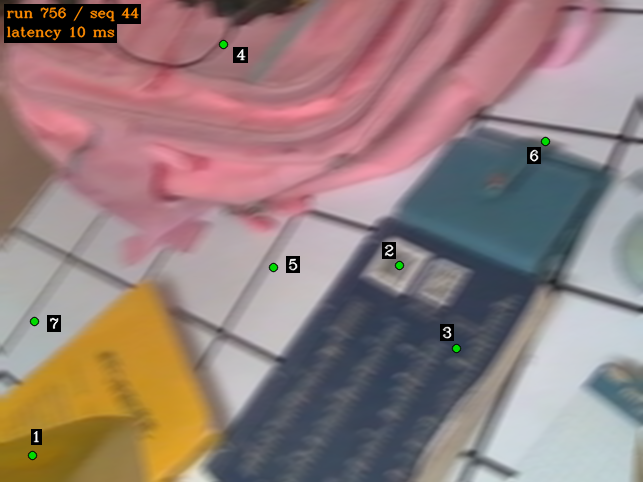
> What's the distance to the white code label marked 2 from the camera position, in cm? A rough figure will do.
47 cm.
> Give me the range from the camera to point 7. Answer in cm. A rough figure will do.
64 cm.
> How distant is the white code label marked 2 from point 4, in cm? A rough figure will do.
20 cm.
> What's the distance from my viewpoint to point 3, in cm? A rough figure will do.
41 cm.
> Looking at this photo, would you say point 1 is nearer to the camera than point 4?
Yes.
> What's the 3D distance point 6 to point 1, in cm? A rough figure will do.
43 cm.
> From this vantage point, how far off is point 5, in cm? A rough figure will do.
53 cm.
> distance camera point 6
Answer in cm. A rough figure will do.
47 cm.
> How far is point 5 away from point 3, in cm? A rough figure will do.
16 cm.
